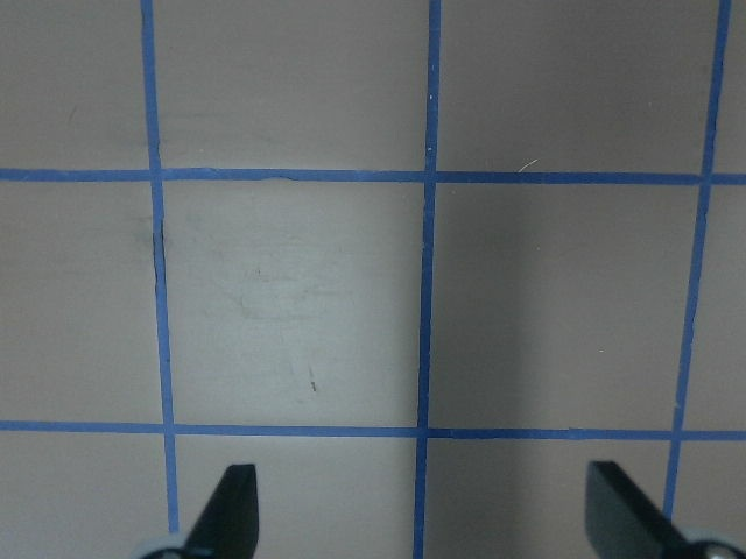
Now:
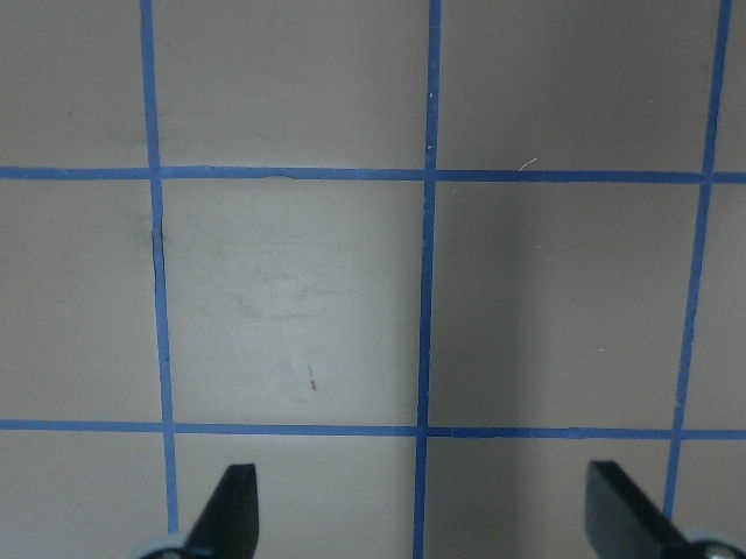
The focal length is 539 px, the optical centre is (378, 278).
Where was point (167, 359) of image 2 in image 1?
[167, 360]
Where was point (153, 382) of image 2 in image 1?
[153, 383]
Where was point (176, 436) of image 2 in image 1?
[177, 437]
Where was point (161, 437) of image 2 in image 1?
[162, 438]
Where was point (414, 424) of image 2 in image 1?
[414, 425]
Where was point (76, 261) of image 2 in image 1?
[77, 262]
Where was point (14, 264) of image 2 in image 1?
[15, 266]
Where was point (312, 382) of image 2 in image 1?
[313, 383]
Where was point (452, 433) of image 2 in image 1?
[453, 434]
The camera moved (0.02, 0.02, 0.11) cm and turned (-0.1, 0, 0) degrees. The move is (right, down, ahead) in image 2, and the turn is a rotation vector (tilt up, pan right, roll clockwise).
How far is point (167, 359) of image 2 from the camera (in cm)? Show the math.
Match in image 1: (167, 360)
Lens distortion: small
With the camera's turn undone = (167, 360) rotated by (0.1, 0, 0) degrees = (167, 359)
Shift in x = 167 − 167 = 0 px, too small to triangulate
Depth ≈ 50.3 cm
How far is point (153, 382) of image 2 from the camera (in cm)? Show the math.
Match in image 1: (153, 383)
Lens distortion: small
With the camera's turn undone = (153, 383) rotated by (0.1, 0, 0) degrees = (153, 382)
Shift in x = 153 − 153 = 0 px, too small to triangulate
Depth ≈ 50.7 cm
